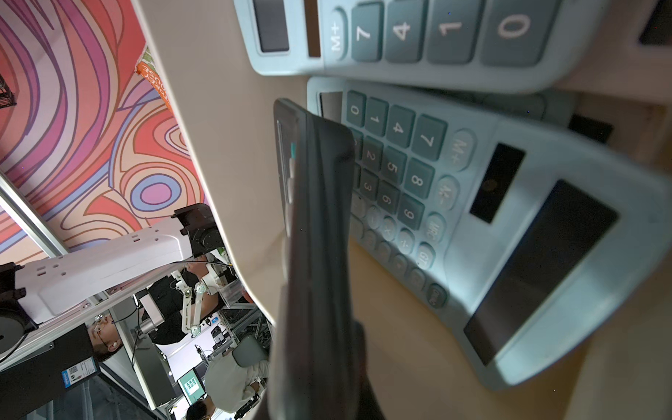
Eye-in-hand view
Report the depth value at the spot at (55,218). In millimeters, please. Answer: 518
Tell me which of the spot at (588,82) and the spot at (38,396) sits nearer to the lens. Answer: spot at (588,82)
Find the distance between the spot at (606,31) and the camera. In millimeters, please. Answer: 66
The spot at (67,373) or the spot at (83,125), farther from camera? Answer: spot at (67,373)
Determine the distance from the spot at (606,31) to the spot at (38,396). In millimeters, please. Answer: 1133
Range to the spot at (395,253)? In millimeters, please. Answer: 172
